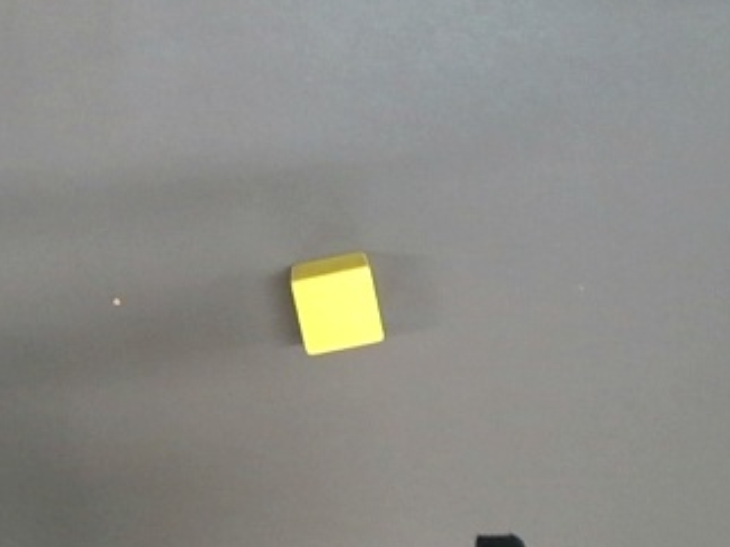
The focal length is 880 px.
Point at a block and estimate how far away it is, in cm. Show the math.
Pixel: (333, 290)
Edges: (298, 311), (375, 295)
Span in pixels = √((375 - 298)² + (311 - 295)²) = 79 px
Actual span ≈ 4.9 cm
Distance = focal length · actual span / span in pixels = 880 · 4.9 / 79 = 54.6 cm
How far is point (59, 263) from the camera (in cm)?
59.2
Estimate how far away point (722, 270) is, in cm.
57.6
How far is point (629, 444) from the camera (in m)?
0.60
